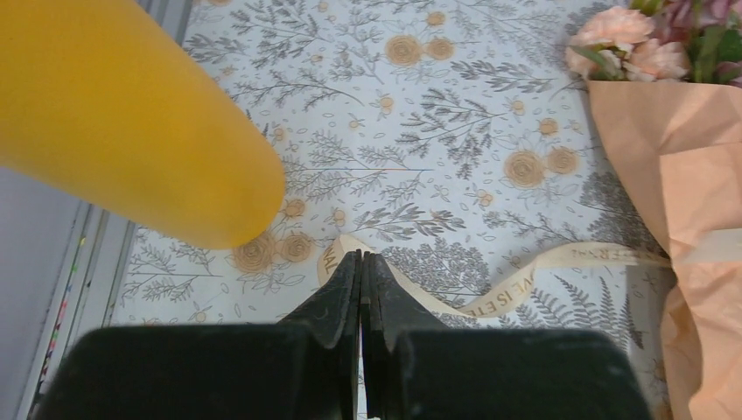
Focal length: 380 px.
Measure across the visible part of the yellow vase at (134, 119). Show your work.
Real span ≈ 10.0 cm
Edges: (98, 204), (169, 37)
Span in the image = √((169 - 98)² + (204 - 37)²) = 181 px
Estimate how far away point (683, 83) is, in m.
0.312
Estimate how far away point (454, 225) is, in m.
0.367
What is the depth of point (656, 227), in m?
0.317
